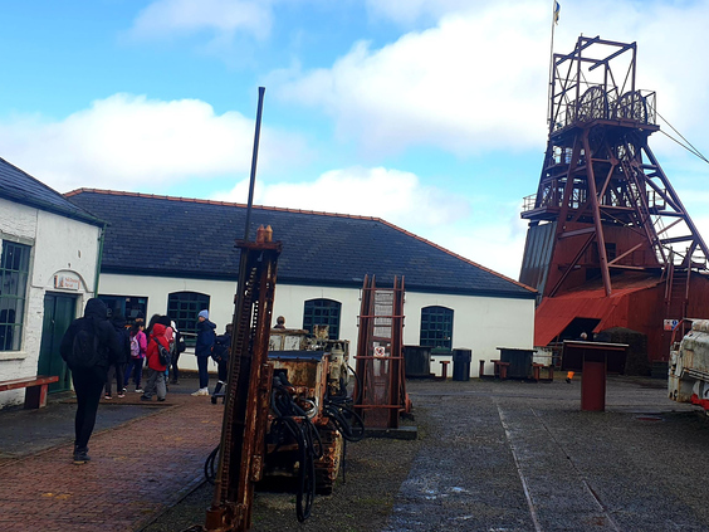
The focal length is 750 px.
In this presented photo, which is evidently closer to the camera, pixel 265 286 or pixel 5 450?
pixel 265 286

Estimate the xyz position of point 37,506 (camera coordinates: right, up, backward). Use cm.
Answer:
(-279, -211, -661)

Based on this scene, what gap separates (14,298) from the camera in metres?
13.6

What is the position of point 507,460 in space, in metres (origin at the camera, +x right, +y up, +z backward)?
(1.97, -2.51, -9.68)

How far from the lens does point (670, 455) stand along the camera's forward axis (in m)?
10.5

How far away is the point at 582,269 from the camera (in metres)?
33.9

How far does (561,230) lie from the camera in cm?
3358

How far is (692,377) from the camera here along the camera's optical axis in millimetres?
13970

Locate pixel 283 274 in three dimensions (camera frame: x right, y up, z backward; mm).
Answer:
(-2233, -276, -23482)

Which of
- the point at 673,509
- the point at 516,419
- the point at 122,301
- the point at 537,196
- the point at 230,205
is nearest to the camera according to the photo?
the point at 673,509

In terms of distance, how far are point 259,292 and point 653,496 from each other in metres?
4.92

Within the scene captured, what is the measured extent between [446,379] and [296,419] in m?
17.2

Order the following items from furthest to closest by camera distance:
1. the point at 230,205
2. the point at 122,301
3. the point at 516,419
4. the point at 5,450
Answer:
the point at 230,205
the point at 122,301
the point at 516,419
the point at 5,450

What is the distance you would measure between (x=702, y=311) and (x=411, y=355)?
12.8 meters

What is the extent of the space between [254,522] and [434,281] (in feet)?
60.9

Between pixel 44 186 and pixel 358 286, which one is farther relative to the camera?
pixel 358 286

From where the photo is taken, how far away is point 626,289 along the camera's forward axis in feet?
94.6

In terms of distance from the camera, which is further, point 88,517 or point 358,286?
point 358,286

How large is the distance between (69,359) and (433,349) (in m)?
16.8

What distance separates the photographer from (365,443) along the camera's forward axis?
11.0m

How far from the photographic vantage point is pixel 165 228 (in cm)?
2494

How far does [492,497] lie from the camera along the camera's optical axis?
7.66m

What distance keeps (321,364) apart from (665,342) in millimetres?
23380
